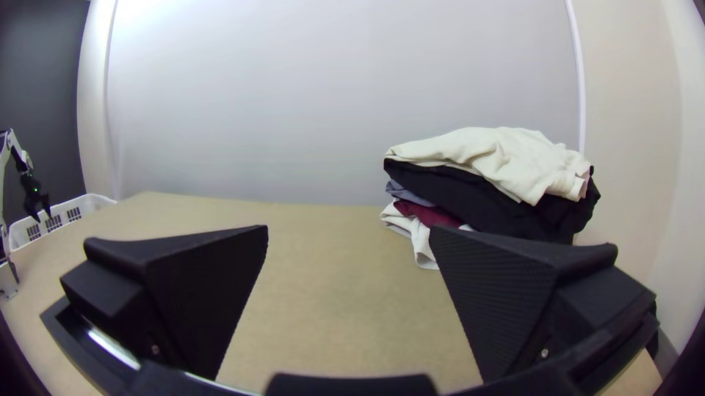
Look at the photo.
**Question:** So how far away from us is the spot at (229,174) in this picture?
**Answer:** The depth is 72.6 centimeters.

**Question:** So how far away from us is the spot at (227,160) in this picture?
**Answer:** The depth is 71.7 centimeters.

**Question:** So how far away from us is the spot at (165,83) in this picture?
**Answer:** The depth is 68.8 centimeters.

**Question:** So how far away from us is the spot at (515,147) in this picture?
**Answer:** The depth is 26.9 centimeters.

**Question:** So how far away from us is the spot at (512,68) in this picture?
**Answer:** The depth is 52.7 centimeters.

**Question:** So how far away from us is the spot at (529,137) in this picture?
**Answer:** The depth is 27.8 centimeters.

